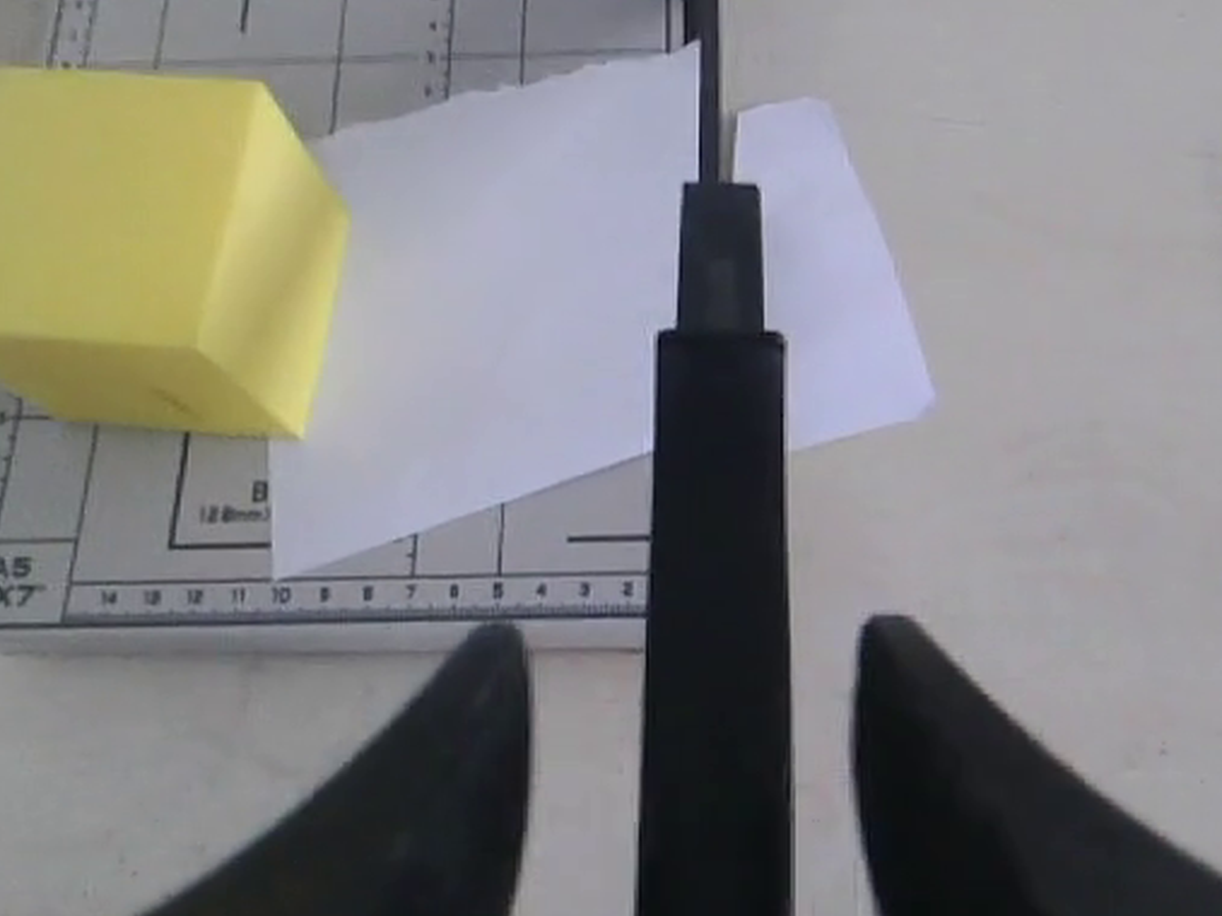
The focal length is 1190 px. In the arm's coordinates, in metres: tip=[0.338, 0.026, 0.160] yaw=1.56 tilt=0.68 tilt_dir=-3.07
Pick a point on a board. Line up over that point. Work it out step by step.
Board: pixel (124, 538)
Where the gripper would land: (696, 722)
Gap right in the image ≈ -0.141 m
Gap up in the image ≈ 0.047 m
Image right, in the arm's axes = (cos(yaw), sin(yaw)) = (cos(1.56), sin(1.56)) = (0.011, 1.000)
Image up, in the arm's axes = (-sin(yaw), cos(yaw)) = (-1.000, 0.011)
Move = gap right × image right + gap up × image up = -0.141 × (0.011, 1.000) + 0.047 × (-1.000, 0.011) = (-0.049, -0.140) m
New position = tip + move = (0.338, 0.026) + (-0.049, -0.140) = (0.289, -0.114) m
Length of the move = √((-0.049)² + (-0.140)²) = 0.148 m
Lined up before moving (within 0.02 m)? 0.148 ≥ 0.02, so no
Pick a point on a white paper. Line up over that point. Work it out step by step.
White paper: pixel (856, 370)
Where the gripper would land: (696, 722)
Gap right in the image ≈ 0.038 m
Gap up in the image ≈ 0.102 m
Image right, in the arm's axes = (cos(yaw), sin(yaw)) = (cos(1.56), sin(1.56)) = (0.011, 1.000)
Image up, in the arm's axes = (-sin(yaw), cos(yaw)) = (-1.000, 0.011)
Move = gap right × image right + gap up × image up = 0.038 × (0.011, 1.000) + 0.102 × (-1.000, 0.011) = (-0.102, 0.039) m
New position = tip + move = (0.338, 0.026) + (-0.102, 0.039) = (0.236, 0.065) m
Length of the move = √((-0.102)² + 0.039²) = 0.109 m
Lined up before moving (within 0.02 m)? 0.109 ≥ 0.02, so no
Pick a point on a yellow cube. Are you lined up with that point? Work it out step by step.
Yellow cube: pixel (138, 249)
Where the gripper would land: (696, 722)
Gap right in the image ≈ -0.115 m
Gap up in the image ≈ 0.094 m
Image right, in the arm's axes = (cos(yaw), sin(yaw)) = (cos(1.56), sin(1.56)) = (0.011, 1.000)
Image up, in the arm's axes = (-sin(yaw), cos(yaw)) = (-1.000, 0.011)
Move = gap right × image right + gap up × image up = -0.115 × (0.011, 1.000) + 0.094 × (-1.000, 0.011) = (-0.095, -0.114) m
New position = tip + move = (0.338, 0.026) + (-0.095, -0.114) = (0.243, -0.088) m
Length of the move = √((-0.095)² + (-0.114)²) = 0.148 m
Lined up (within 0.02 m)? 0.148 ≥ 0.02, so no
